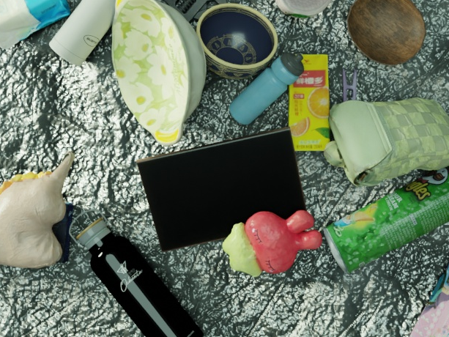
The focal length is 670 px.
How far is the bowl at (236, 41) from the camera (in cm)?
93.2
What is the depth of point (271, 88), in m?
0.896
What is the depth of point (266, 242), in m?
0.892
